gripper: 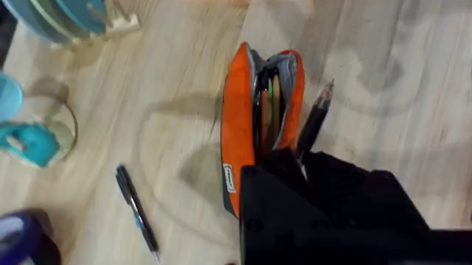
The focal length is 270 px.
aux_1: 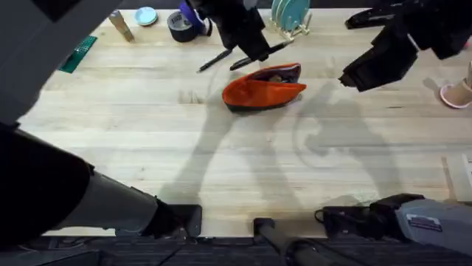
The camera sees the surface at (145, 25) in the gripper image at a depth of 396 mm.
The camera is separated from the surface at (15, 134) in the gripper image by 298 mm.
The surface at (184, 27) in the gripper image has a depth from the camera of 398 mm.
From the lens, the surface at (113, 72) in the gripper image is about 393 mm away.
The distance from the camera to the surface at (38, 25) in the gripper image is 304 mm.
